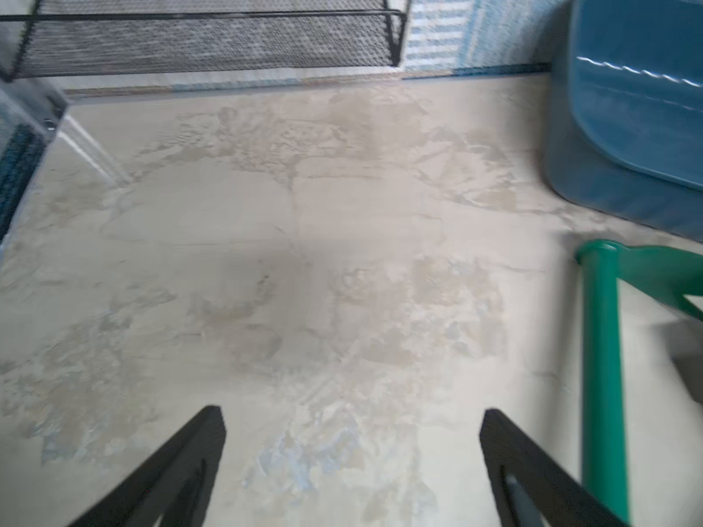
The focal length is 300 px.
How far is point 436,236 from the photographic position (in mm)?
269

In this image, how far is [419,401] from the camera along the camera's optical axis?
21.5cm

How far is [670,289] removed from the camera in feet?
0.754

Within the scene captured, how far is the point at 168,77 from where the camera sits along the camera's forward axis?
342mm

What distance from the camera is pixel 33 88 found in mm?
335

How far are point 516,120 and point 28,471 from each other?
50.3cm

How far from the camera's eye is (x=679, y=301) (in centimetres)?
23.6

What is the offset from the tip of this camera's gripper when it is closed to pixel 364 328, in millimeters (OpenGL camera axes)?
(9, 0, -140)

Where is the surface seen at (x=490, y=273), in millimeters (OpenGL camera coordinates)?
(120, -8, -255)

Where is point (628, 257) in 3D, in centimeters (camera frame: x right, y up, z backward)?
(21.6, 0.5, -22.6)

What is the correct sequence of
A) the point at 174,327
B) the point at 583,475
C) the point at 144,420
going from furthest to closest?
the point at 174,327, the point at 144,420, the point at 583,475

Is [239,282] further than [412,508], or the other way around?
[239,282]

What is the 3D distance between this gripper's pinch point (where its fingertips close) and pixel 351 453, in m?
0.129

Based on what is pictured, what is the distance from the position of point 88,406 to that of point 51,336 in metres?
0.067

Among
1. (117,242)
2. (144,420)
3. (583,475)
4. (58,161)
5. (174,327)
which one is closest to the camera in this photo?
(583,475)

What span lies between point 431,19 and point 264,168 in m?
0.249

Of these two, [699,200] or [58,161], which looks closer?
[699,200]

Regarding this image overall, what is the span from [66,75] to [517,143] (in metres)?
0.406

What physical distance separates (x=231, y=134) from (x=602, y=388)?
38.1 cm

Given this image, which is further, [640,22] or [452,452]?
[640,22]

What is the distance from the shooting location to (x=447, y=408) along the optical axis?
0.213 meters

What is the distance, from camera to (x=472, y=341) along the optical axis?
0.761ft

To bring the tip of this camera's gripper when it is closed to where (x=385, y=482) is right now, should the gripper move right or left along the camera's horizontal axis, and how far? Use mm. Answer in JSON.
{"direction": "right", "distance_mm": 21}

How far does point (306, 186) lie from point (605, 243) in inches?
10.30

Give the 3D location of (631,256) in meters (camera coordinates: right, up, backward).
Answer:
(0.217, 0.005, -0.224)

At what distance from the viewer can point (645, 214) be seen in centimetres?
25.1

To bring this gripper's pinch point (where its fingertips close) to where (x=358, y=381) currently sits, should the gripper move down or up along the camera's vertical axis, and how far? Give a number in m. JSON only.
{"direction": "down", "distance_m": 0.034}
